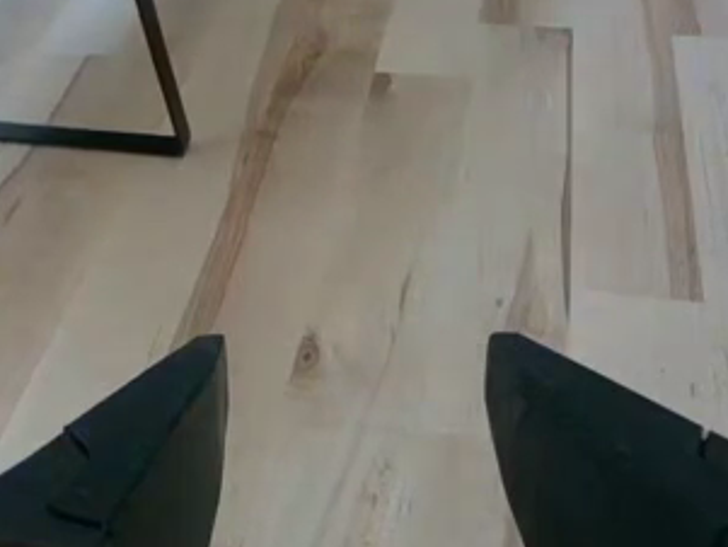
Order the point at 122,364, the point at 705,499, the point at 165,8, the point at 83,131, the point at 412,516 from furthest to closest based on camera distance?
1. the point at 165,8
2. the point at 83,131
3. the point at 122,364
4. the point at 412,516
5. the point at 705,499

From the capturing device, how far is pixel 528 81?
351 mm

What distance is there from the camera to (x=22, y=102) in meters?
0.35

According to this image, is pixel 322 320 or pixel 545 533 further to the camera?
pixel 322 320

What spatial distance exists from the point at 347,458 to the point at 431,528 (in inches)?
1.26

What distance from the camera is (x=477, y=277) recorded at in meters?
0.28

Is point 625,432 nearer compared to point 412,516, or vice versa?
point 625,432

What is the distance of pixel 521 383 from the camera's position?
9.6 centimetres

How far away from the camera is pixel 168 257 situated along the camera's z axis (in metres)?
0.29

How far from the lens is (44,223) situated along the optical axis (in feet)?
1.00

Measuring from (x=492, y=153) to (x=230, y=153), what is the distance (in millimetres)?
108

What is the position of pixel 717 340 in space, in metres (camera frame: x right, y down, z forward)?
(0.113, 0.021, 0.267)

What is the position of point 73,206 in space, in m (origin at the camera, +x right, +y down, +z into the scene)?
(-0.119, -0.027, 0.310)

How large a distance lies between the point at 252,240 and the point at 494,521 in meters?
0.13

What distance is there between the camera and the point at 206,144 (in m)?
0.33

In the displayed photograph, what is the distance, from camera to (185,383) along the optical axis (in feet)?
0.28

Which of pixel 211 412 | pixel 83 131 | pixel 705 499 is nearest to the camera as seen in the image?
pixel 705 499

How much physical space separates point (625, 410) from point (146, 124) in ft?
0.97

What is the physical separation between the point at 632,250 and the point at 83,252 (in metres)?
0.20

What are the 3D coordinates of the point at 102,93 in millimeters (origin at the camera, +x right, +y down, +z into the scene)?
(-123, -85, 355)

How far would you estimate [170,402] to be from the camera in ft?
0.26

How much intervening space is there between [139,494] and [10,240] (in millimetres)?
267

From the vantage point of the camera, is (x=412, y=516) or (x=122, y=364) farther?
(x=122, y=364)
